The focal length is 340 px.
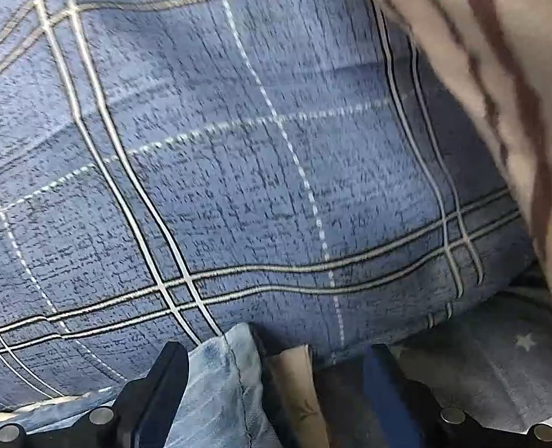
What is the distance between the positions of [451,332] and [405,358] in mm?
35

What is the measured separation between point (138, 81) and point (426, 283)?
0.17 metres

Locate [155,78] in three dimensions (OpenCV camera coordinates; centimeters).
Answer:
(-4.8, -6.0, 12.3)

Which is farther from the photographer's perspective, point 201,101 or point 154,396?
point 201,101

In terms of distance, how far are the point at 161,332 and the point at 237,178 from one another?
0.09m

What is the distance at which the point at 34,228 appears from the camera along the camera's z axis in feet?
0.44

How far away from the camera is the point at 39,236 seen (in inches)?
5.31

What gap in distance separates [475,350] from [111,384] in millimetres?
224

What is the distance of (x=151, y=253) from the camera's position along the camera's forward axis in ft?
0.49

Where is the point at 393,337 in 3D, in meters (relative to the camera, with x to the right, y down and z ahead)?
(0.069, 0.066, 0.185)

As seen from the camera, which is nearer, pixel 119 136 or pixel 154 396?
pixel 154 396

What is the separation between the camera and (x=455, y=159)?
0.522ft

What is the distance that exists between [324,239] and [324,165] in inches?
1.37

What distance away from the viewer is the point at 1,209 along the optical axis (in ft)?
0.41

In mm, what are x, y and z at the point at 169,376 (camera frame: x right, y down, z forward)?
(-32, 45, 92)

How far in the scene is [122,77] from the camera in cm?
12.0

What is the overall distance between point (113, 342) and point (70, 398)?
0.230ft

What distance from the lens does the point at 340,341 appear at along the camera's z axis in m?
0.18

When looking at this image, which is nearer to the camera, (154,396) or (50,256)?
(154,396)

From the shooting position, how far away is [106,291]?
15.2 cm

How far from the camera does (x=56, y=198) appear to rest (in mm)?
130
